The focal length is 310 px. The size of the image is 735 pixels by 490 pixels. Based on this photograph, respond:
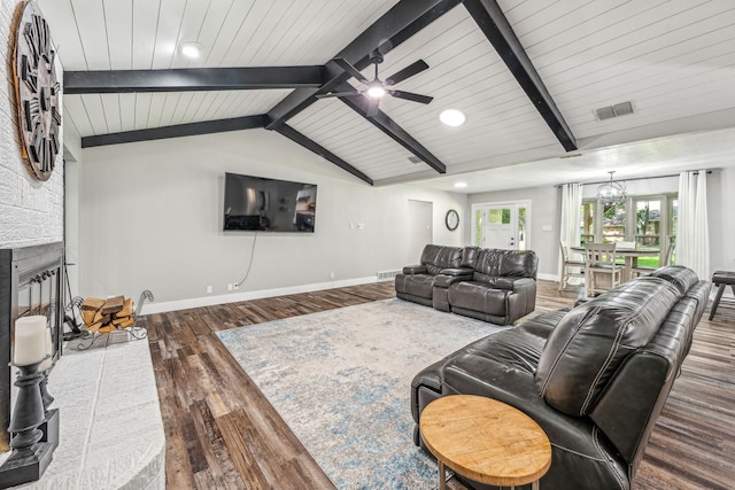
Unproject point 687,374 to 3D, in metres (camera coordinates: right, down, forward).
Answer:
(2.75, 1.11, 2.68)

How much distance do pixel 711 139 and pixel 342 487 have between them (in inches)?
223

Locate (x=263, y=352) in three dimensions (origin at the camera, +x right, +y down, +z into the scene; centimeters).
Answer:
(-104, 108, 312)

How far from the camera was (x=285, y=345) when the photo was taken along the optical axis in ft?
10.8

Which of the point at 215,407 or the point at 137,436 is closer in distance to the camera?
the point at 137,436

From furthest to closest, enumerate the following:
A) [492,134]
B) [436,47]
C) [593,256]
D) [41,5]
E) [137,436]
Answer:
[593,256] → [492,134] → [436,47] → [41,5] → [137,436]

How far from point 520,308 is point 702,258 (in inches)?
170

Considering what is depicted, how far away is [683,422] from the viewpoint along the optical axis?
2.01 meters

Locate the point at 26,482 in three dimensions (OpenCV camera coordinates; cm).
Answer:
(-112, 78, 103)

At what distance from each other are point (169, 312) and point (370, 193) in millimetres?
4517

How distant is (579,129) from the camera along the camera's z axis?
12.9ft

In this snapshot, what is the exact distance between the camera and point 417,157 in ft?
18.0

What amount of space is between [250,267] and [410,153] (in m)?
3.43

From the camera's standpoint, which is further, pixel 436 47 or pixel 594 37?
pixel 436 47

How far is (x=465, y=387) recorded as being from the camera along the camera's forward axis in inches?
58.9

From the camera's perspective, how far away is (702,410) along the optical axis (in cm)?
215

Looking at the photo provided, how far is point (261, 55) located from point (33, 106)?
213cm

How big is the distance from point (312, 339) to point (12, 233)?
2613 mm

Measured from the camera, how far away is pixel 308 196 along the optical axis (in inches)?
232

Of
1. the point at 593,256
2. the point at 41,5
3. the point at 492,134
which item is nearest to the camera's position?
the point at 41,5

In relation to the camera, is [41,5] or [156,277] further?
[156,277]

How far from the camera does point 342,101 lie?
4.43 meters

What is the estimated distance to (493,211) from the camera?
900cm
